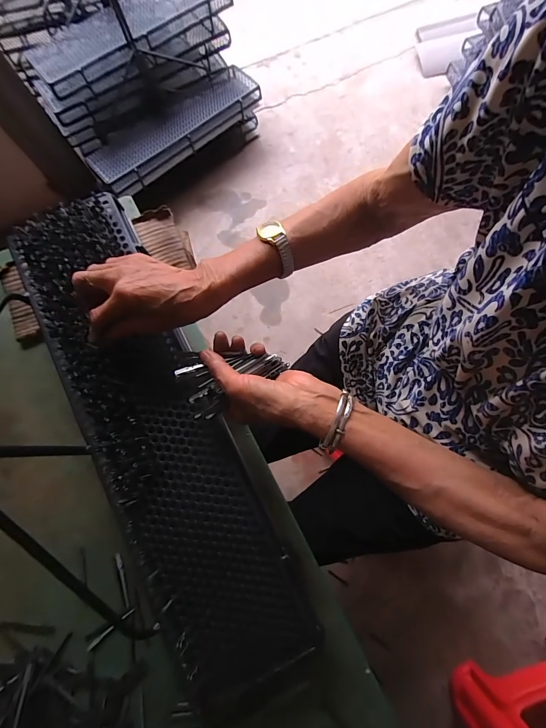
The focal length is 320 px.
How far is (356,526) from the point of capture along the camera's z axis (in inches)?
18.52

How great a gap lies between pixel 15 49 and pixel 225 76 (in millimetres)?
725

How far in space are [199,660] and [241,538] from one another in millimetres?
124

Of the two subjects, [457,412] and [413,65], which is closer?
[457,412]

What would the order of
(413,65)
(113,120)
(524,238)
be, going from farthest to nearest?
(413,65), (113,120), (524,238)

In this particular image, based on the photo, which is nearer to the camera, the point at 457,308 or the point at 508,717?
the point at 457,308

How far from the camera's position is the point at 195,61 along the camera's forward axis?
122.4 centimetres

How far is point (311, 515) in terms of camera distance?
1.660 ft

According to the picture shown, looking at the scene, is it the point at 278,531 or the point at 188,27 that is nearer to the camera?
the point at 278,531

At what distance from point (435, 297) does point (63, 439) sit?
51.7cm

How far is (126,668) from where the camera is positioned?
364mm

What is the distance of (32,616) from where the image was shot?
393 millimetres

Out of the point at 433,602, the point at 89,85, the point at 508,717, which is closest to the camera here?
the point at 508,717

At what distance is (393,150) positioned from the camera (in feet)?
4.214

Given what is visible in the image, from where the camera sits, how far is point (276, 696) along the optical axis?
34.0cm

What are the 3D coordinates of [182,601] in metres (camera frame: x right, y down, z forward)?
(-0.092, 0.252, 0.325)

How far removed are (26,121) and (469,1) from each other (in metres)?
1.775

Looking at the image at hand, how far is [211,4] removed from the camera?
1138 millimetres

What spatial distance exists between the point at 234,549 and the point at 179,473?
10.2 centimetres

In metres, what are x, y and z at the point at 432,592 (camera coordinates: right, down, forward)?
(0.481, 0.687, 0.848)

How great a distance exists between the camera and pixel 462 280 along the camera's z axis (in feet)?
0.870

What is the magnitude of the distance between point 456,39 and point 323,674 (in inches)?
82.62

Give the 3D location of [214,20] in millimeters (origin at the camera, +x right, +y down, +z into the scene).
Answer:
(-171, -1102, 1179)
